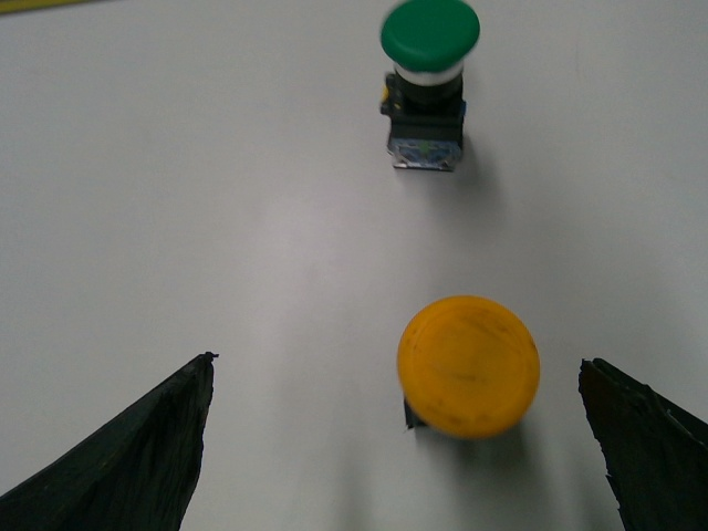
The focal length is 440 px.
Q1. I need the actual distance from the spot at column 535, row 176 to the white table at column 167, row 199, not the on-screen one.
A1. 19.9 centimetres

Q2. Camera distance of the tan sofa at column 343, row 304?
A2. can't see any tan sofa

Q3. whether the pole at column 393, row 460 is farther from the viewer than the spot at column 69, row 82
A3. no pole in view

